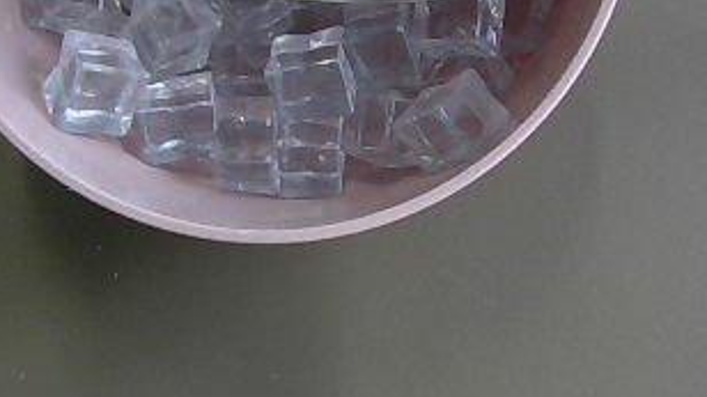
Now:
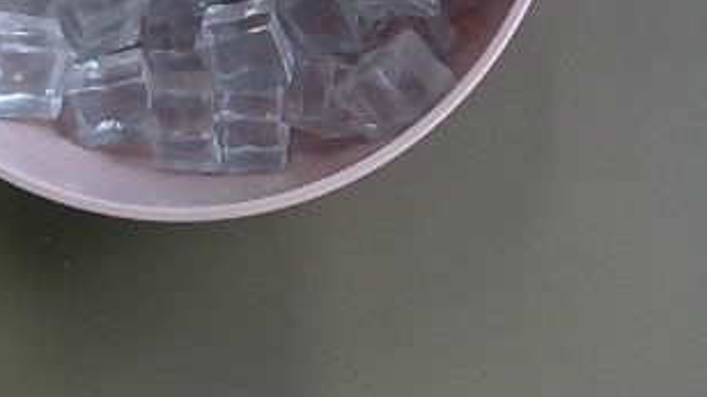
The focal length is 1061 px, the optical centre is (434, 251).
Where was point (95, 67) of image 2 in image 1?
[162, 88]
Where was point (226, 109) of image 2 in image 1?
[287, 135]
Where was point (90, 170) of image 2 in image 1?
[152, 186]
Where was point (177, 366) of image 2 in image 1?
[218, 380]
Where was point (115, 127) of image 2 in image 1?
[180, 146]
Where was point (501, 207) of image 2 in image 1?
[541, 243]
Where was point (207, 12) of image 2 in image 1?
[276, 42]
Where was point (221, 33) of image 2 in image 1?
[288, 62]
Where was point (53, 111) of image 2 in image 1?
[122, 128]
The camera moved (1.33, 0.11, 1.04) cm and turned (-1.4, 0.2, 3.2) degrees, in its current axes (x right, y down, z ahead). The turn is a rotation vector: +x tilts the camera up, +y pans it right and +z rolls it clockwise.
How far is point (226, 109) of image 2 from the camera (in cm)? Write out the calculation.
Same point in image 1: (287, 135)
Lens distortion: small
Without the rotation = (287, 135) rotated by (1.4, -0.2, -3.2) degrees = (276, 117)
Disparity in x = 276 - 226 = 50 px
Pixels from centre = 276 - 434 = -158 px
Depth = (focal length * move right - pixels from centre * move ahead) / disparity = (1061 * 1.33 - (-158) * 1.04) / 50 = (1411.13 - (-164.32)) / 50 = 1575.45 / 50 = 31.5 cm
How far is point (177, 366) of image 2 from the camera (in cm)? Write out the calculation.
Same point in image 1: (218, 380)
Lens distortion: small
Without the rotation = (218, 380) rotated by (1.4, -0.2, -3.2) degrees = (222, 366)
Disparity in x = 222 - 177 = 45 px
Pixels from centre = 222 - 434 = -212 px
Depth = (focal length * move right - pixels from centre * move ahead) / disparity = (1061 * 1.33 - (-212) * 1.04) / 45 = (1411.13 - (-220.48)) / 45 = 1631.61 / 45 = 36.3 cm
